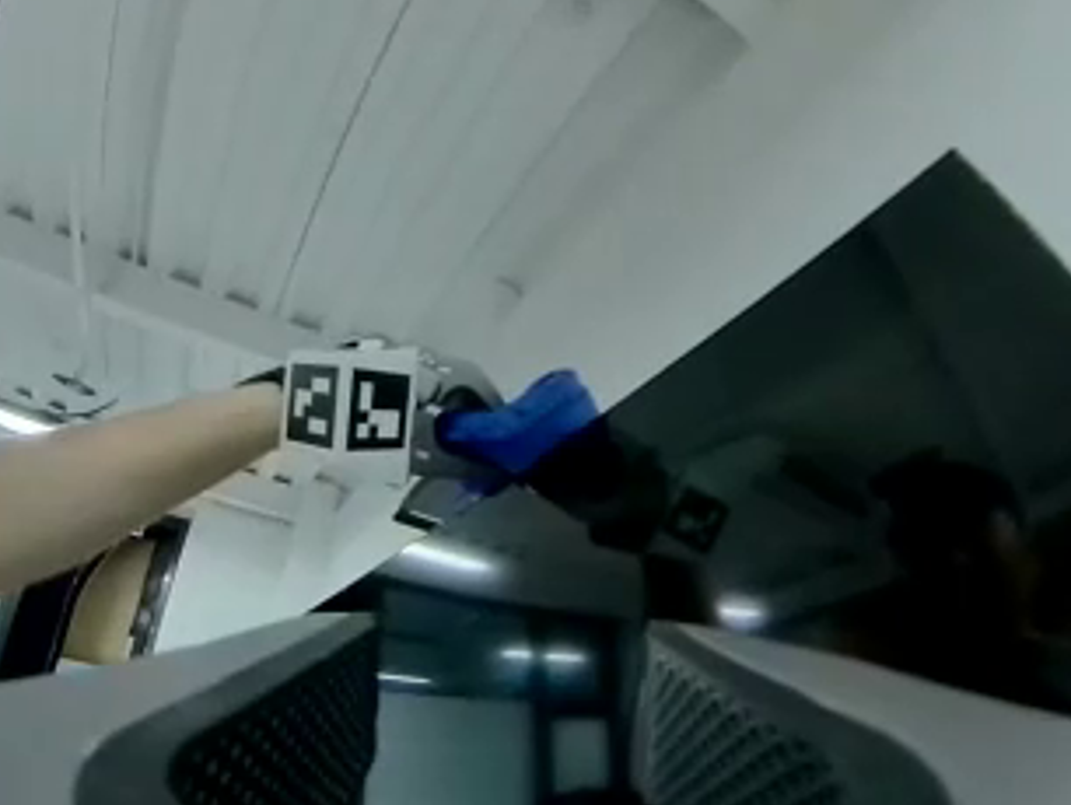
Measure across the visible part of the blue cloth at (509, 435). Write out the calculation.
Physical size ≈ 12.9 cm
Endpoints: (454, 457), (594, 403)
Size in pixels = √((594 − 454)² + (457 − 403)²) = 150 px
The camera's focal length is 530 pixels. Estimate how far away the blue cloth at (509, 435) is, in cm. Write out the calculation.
Depth = focal length × physical size / size in pixels = 530 × 12.9 / 150 = 45.6 cm
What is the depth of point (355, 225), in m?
1.70
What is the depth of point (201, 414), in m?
0.34
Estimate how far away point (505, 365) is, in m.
1.72
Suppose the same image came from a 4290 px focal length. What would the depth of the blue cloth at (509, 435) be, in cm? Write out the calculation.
Depth = focal length × physical size / size in pixels = 4290 × 12.9 / 150 = 368.9 cm
